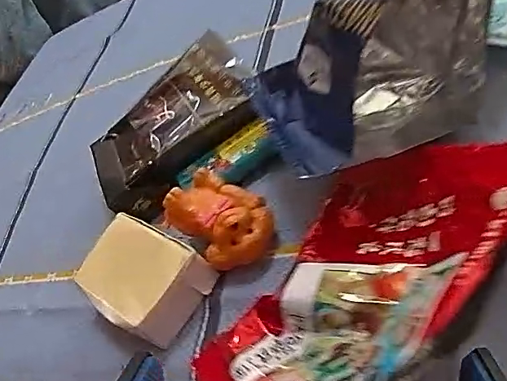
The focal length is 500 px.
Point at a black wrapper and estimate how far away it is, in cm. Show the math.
Position in the image: (170, 123)
Opposite edges: (104, 199), (235, 68)
Size in pixels = √((235 - 104)² + (199 - 68)²) = 185 px
True size ≈ 8.2 cm
Depth = focal length × true size / size in pixels = 500 × 8.2 / 185 = 22.2 cm
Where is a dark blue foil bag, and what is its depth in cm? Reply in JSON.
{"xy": [390, 58], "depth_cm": 14.0}
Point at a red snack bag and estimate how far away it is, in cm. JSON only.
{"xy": [382, 270], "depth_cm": 14.1}
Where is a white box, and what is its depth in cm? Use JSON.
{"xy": [146, 278], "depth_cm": 17.5}
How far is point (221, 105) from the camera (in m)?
0.210
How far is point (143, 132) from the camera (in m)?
0.218
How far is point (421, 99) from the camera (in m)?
0.145
